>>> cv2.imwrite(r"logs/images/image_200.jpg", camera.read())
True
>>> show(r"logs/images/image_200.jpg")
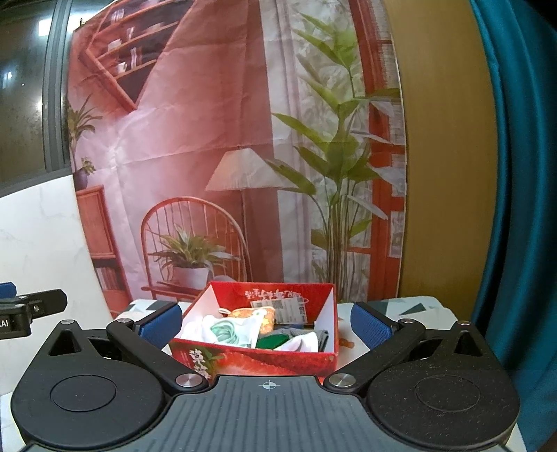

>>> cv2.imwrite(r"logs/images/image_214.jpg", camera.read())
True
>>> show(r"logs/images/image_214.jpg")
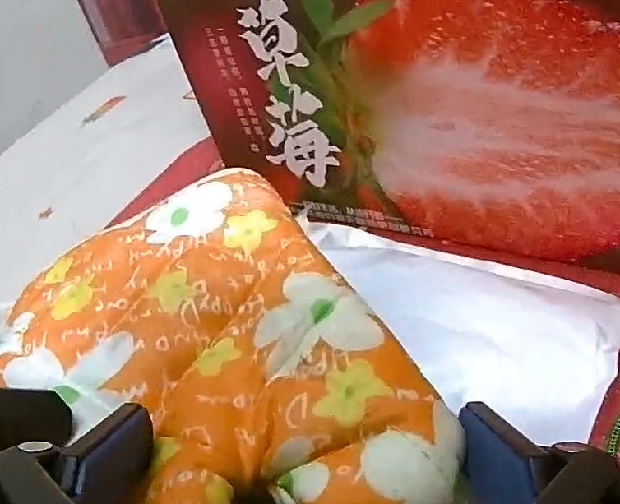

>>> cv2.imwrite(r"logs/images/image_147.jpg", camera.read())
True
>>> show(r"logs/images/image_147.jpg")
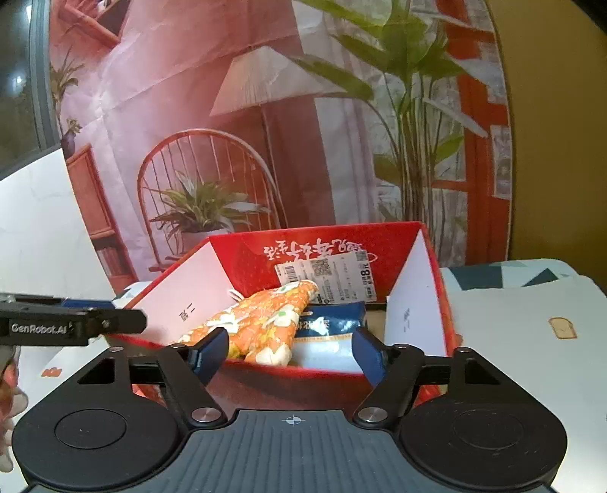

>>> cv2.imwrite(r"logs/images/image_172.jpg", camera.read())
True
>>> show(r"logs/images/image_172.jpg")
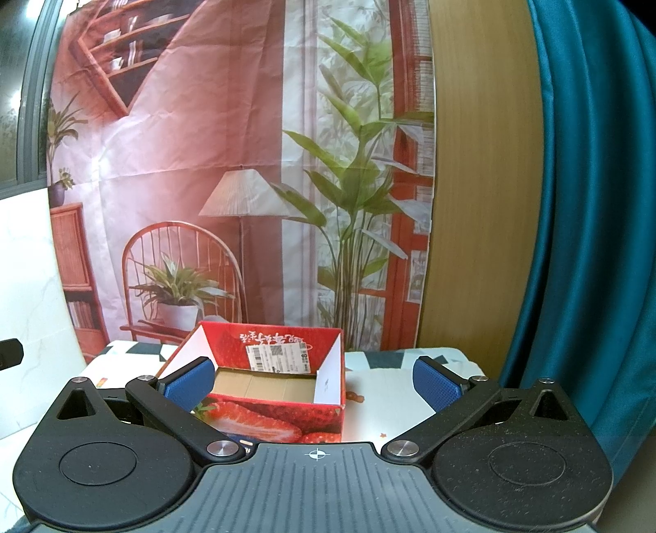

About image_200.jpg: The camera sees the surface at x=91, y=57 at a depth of twenty-seven inches.
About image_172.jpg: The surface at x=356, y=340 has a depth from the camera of thirty-five inches.
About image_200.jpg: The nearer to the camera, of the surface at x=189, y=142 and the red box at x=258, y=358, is the red box at x=258, y=358.
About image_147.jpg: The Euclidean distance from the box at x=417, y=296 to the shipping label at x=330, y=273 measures six inches.
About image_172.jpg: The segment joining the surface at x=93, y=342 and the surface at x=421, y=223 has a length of forty-eight inches.
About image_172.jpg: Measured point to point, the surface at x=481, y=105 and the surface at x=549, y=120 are eight inches apart.
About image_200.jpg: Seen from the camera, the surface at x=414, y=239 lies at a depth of twenty-nine inches.
